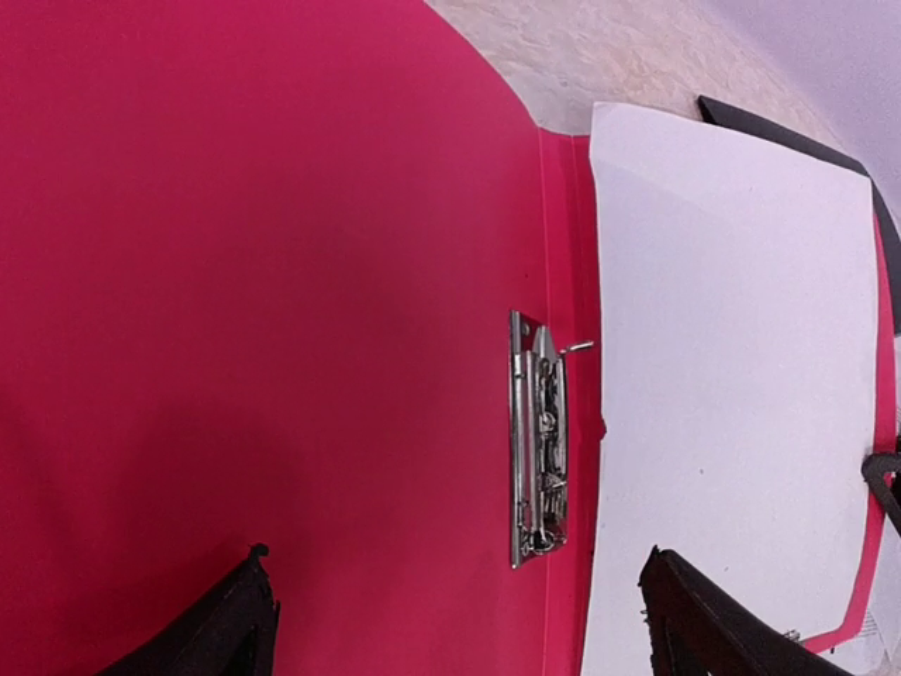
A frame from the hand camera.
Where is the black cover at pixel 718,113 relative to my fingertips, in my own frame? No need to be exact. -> Right by 192 mm / up by 102 mm / forward by 274 mm
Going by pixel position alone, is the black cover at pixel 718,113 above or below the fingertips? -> Above
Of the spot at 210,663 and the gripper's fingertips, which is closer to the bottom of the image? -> The spot at 210,663
